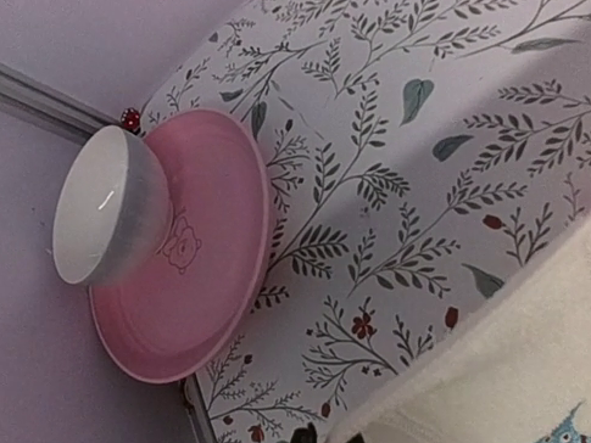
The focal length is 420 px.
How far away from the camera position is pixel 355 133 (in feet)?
0.804

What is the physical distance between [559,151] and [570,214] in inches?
1.30

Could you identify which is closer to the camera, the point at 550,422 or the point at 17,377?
the point at 550,422

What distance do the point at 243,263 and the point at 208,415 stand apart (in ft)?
0.350

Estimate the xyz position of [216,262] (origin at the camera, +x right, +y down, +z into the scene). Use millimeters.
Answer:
(-54, 27, 277)

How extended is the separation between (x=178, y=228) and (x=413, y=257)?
0.595 ft

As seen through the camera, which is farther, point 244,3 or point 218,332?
point 244,3

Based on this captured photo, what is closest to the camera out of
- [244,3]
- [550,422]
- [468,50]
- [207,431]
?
[550,422]

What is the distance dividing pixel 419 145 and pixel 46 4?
340mm

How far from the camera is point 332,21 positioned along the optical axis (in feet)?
0.930

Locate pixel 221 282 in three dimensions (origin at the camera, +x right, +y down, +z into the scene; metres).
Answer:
(-0.049, 0.040, 0.269)

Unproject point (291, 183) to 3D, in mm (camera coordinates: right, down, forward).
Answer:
(-2, -24, 263)

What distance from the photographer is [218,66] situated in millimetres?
346

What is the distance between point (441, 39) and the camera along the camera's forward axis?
227 millimetres

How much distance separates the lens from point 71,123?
1.280ft

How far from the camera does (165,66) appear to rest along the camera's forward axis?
40.2 cm

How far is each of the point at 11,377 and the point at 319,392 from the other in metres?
0.207

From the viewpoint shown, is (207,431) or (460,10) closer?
(460,10)

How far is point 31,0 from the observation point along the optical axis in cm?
28.5

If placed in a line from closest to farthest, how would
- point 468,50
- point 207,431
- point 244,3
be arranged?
point 468,50 < point 207,431 < point 244,3

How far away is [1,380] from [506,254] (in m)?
0.311

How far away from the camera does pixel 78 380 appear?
267 millimetres

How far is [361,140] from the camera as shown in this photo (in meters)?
0.242
